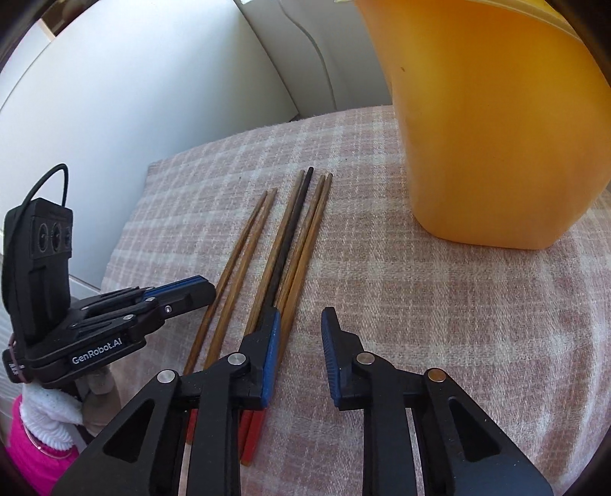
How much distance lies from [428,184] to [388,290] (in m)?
0.062

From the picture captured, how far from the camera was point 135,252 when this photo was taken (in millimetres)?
250

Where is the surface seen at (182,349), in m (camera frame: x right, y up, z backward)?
(-0.094, -0.076, -0.157)

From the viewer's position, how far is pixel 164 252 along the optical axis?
0.723 ft

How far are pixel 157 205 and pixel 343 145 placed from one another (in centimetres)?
25.3

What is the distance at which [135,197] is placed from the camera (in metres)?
0.345

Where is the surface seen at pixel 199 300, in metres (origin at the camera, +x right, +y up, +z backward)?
(-0.071, -0.033, -0.152)

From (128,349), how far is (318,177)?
0.182 metres

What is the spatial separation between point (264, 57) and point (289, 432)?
57.2 centimetres

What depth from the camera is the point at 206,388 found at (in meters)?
0.061

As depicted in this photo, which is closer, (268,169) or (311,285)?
(311,285)

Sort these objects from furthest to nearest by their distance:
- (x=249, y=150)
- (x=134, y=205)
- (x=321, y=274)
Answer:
(x=134, y=205) > (x=249, y=150) > (x=321, y=274)

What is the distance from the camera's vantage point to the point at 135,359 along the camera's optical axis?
173mm

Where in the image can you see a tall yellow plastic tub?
(497, 134)

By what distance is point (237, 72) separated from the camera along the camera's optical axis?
1.136 ft

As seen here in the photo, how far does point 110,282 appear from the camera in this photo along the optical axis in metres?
0.255

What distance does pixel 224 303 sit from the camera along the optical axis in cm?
16.1
